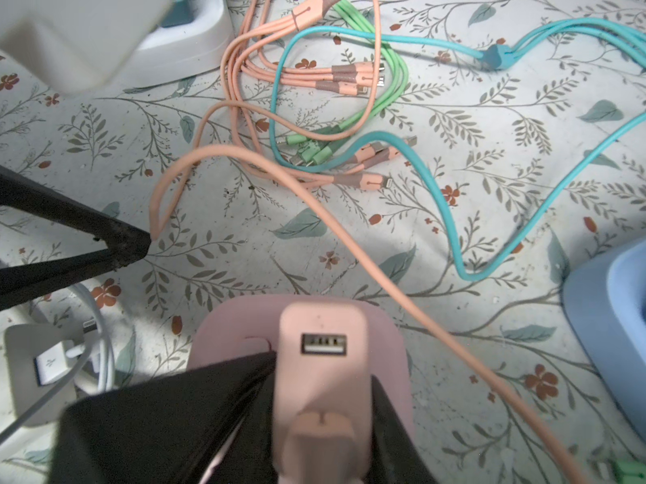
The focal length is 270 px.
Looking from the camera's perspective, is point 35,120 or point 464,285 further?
point 35,120

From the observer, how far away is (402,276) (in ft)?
0.53

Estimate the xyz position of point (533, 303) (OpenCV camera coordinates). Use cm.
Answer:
(11.9, 3.2, 15.4)

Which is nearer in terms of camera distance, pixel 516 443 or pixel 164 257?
pixel 516 443

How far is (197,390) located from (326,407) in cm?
3.2

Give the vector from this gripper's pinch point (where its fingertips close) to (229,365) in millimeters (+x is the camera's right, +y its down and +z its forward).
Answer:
(-27, -14, -14)

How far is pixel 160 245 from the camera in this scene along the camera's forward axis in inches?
6.64

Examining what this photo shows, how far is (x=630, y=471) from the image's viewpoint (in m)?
0.13

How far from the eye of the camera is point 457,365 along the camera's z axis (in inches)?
5.72

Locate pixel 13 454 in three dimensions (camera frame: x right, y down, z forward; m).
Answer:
(-0.151, 0.097, 0.135)

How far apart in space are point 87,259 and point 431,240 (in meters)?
0.18

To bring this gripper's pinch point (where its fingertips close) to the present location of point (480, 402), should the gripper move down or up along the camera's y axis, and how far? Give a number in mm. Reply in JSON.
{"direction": "down", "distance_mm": 28}

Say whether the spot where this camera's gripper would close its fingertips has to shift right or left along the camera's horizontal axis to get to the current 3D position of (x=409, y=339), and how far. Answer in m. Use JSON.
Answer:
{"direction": "right", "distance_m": 0.048}

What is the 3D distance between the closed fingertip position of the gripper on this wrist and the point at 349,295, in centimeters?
6.7

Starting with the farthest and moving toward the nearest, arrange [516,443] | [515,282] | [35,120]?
[35,120] > [515,282] > [516,443]

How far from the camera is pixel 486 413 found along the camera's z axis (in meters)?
0.14

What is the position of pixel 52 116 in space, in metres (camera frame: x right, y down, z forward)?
(-0.203, -0.088, 0.201)

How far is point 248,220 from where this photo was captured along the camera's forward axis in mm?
173

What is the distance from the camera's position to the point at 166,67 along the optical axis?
0.20 m

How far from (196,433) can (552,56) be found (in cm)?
30.8

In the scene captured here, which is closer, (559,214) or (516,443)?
(516,443)

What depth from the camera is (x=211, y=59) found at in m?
0.20

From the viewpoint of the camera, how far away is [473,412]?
0.455ft

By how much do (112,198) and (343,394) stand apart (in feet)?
0.63

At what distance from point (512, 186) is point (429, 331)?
10.6 centimetres

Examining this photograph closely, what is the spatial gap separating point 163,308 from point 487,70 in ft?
0.90

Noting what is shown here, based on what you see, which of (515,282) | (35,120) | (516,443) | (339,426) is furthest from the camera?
(35,120)
